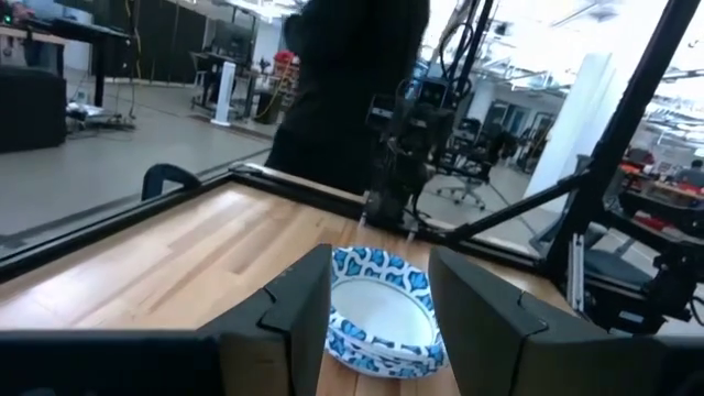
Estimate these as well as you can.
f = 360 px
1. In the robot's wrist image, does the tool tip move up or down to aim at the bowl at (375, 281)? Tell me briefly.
Go down.
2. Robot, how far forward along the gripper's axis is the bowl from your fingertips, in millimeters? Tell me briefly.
Still 313 mm.
